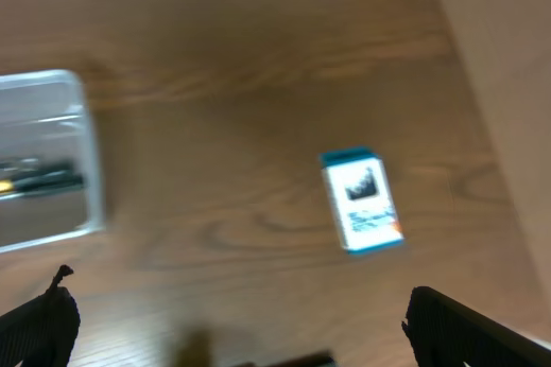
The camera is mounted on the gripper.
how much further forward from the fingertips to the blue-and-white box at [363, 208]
About 34.9 cm
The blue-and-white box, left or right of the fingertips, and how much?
Right by 16.9 cm
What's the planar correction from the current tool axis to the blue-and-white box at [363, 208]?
Right by 16.9 cm and down by 14.9 cm
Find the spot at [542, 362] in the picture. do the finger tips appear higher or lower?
Higher
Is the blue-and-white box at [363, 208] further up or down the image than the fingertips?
Up
